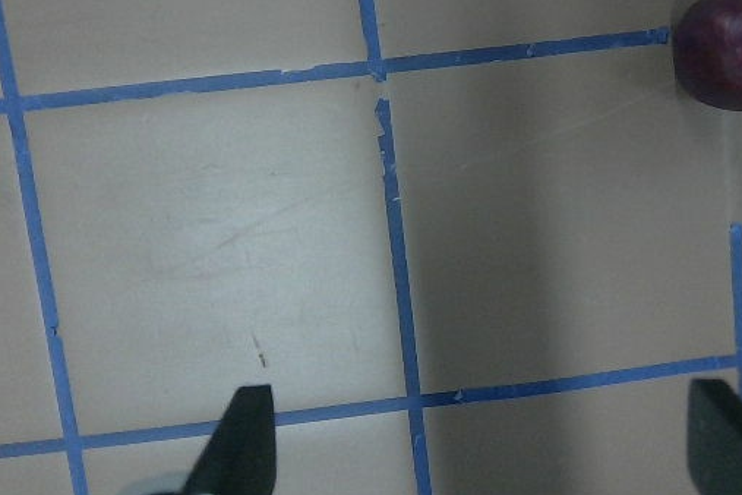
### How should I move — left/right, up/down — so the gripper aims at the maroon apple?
Right: 169 millimeters, then up: 94 millimeters

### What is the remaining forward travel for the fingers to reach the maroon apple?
247 millimeters

